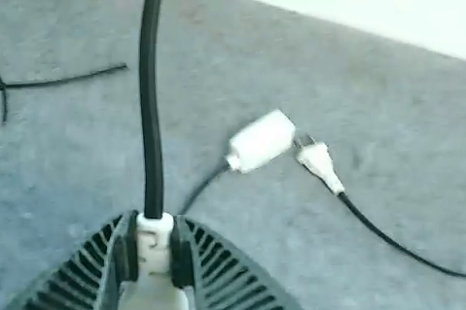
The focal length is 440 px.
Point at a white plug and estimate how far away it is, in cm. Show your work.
Pixel: (265, 139)
Edges: (227, 163), (291, 122)
Apparent size = √((291 - 227)² + (163 - 122)²) = 76 px
Real size ≈ 6.2 cm
Depth = focal length · real size / apparent size = 440 · 6.2 / 76 = 35.9 cm
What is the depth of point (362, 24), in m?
0.506
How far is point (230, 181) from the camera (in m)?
0.344
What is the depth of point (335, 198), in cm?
33.7
